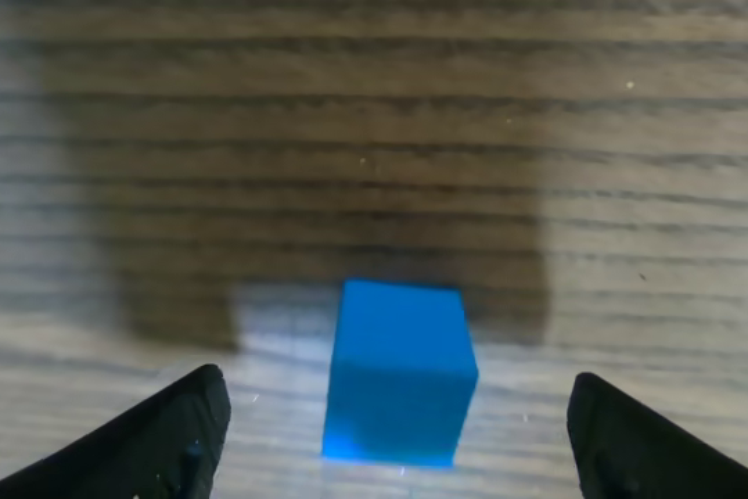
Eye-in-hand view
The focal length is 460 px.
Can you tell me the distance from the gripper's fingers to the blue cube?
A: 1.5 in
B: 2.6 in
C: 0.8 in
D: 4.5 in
C
